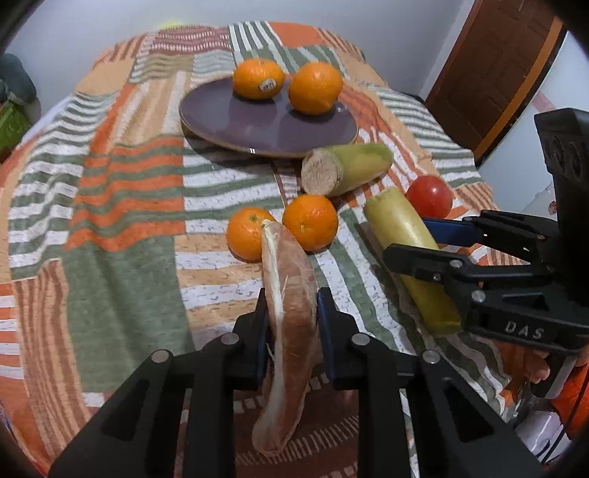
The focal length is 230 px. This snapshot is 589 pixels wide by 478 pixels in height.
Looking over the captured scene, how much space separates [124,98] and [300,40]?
38.5 cm

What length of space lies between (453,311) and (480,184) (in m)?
0.275

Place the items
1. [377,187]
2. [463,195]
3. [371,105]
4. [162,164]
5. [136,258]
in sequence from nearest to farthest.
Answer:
[136,258] < [162,164] < [377,187] < [463,195] < [371,105]

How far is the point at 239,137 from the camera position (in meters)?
0.195

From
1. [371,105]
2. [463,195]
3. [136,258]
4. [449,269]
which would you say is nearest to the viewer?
[449,269]

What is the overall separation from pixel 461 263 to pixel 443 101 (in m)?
2.196

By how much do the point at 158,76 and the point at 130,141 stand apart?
191 mm

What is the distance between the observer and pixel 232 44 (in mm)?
353

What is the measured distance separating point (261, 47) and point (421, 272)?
19.21 inches

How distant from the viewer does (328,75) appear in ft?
0.663

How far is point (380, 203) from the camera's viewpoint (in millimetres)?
146

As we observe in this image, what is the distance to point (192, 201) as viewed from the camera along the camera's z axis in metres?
0.162

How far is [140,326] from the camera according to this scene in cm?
10.6

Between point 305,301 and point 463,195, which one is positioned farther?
point 463,195

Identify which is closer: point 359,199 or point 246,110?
point 359,199

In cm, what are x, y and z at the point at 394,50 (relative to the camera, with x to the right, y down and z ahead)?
(75.3, -142.5, 119.7)

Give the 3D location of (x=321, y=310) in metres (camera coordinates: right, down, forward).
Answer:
(0.012, 0.031, 0.098)

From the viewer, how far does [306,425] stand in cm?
8.7

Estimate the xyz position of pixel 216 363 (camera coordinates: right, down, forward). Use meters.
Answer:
(-0.025, 0.040, 0.065)

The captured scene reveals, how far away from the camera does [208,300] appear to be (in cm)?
12.4

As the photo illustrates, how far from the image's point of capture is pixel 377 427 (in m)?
0.041

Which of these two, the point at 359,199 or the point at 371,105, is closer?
the point at 359,199

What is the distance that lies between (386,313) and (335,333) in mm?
76
